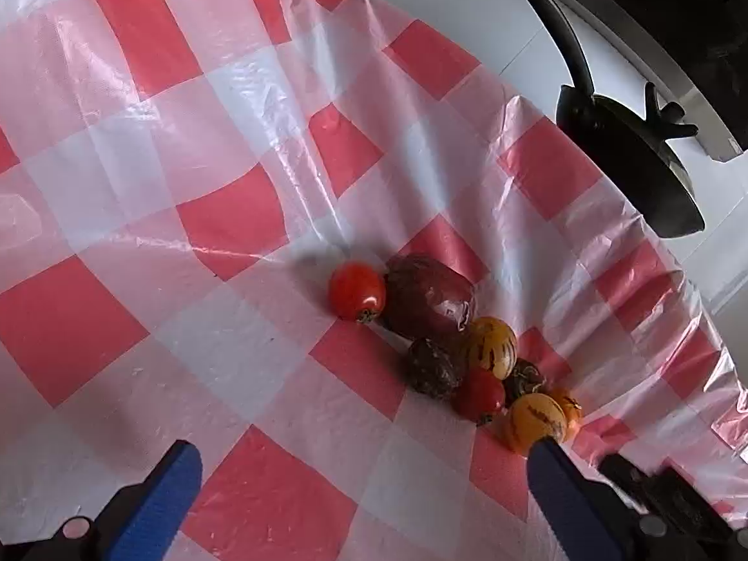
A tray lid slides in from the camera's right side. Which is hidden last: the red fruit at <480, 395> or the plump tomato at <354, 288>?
the plump tomato
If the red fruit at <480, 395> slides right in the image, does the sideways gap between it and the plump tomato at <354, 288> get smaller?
no
